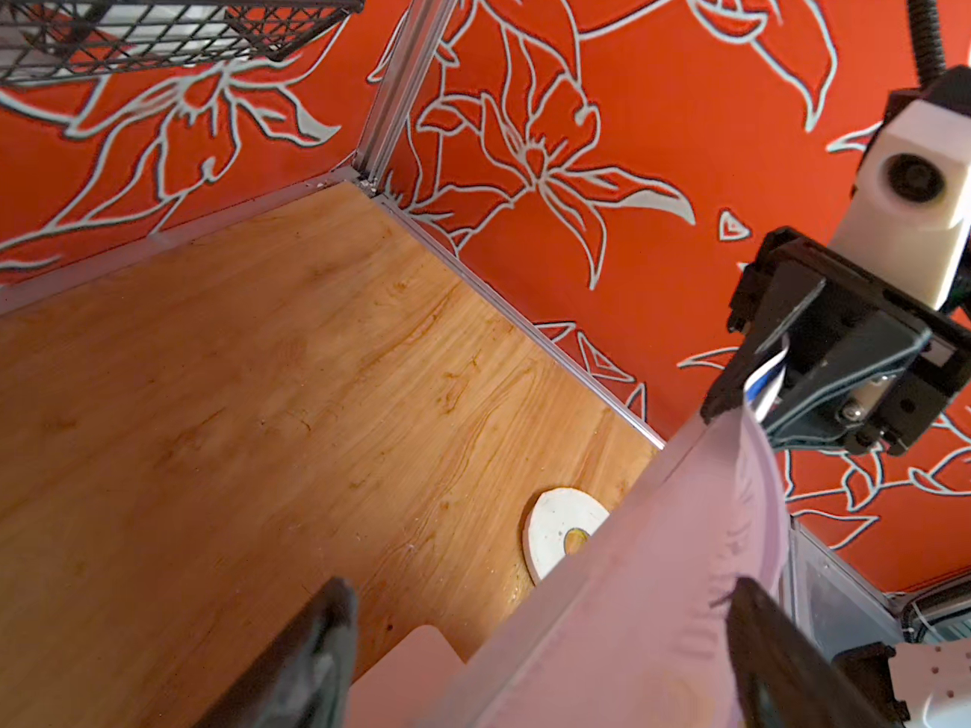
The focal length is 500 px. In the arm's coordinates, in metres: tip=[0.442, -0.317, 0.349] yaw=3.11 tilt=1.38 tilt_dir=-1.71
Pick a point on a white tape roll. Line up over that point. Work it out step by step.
White tape roll: pixel (562, 511)
Where the gripper would land: below the image
Gap right in the image ≈ 0.204 m
Gap up in the image ≈ 0.242 m
Image right, in the arm's axes = (cos(yaw), sin(yaw)) = (cos(3.11), sin(3.11)) = (-1.000, 0.032)
Image up, in the arm's axes = (-sin(yaw), cos(yaw)) = (-0.032, -1.000)
Move = gap right × image right + gap up × image up = 0.204 × (-1.000, 0.032) + 0.242 × (-0.032, -1.000) = (-0.212, -0.235) m
Target = tip + move = (0.442, -0.317) + (-0.212, -0.235) = (0.230, -0.552) m
Length of the move = √((-0.212)² + (-0.235)²) = 0.316 m
Lined up before moving (within 0.02 m)? 0.316 ≥ 0.02, so no
